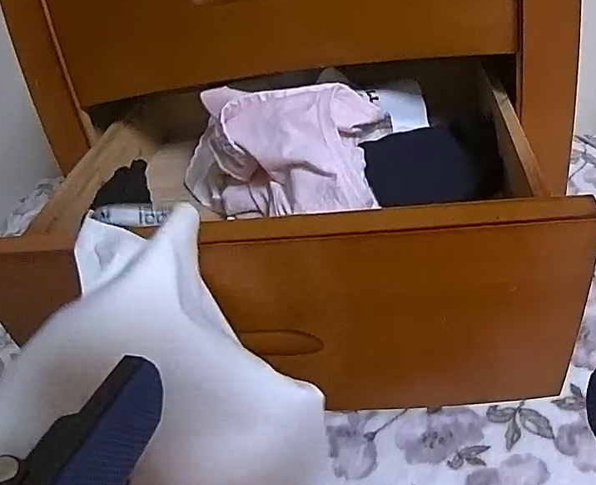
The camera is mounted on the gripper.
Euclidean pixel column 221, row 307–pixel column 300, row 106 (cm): 14.8
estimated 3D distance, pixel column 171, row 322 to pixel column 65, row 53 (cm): 32.6
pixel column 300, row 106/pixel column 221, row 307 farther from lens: pixel column 300, row 106
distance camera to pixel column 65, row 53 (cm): 39.9
